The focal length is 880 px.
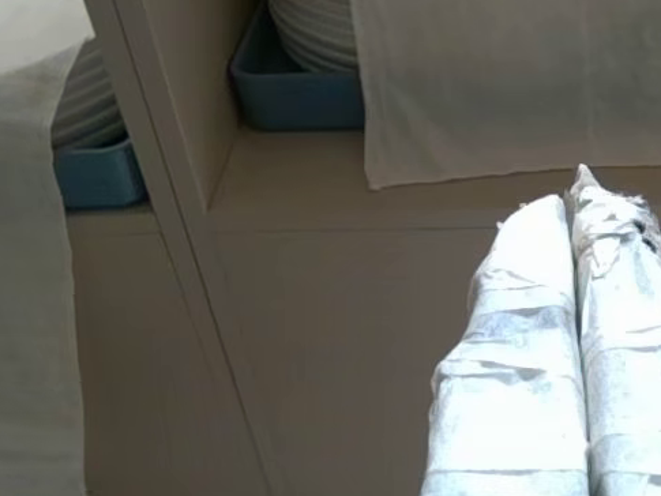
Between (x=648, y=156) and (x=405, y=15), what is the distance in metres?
0.168

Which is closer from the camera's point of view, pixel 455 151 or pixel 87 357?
pixel 455 151

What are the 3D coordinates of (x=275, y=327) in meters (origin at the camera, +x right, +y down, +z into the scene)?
(-0.033, 0.052, 0.582)

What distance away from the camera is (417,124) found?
1.774 ft

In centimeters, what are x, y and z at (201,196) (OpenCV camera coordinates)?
(-7.2, -2.9, 52.7)

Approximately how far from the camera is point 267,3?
62.5 cm

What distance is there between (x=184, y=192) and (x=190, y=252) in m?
0.043

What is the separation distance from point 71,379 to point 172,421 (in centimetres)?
8.7

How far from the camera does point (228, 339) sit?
0.595 metres

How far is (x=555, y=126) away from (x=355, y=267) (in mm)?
150

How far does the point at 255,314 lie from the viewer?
0.577m

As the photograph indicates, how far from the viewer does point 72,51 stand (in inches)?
21.08

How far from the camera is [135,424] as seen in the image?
0.665 metres

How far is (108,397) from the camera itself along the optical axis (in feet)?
2.124

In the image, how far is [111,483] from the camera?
2.359 ft

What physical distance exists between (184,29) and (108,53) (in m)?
0.046

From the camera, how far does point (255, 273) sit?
21.84 inches

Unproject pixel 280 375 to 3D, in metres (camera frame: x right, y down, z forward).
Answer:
(-0.032, 0.088, 0.611)

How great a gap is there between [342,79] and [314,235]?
103 mm
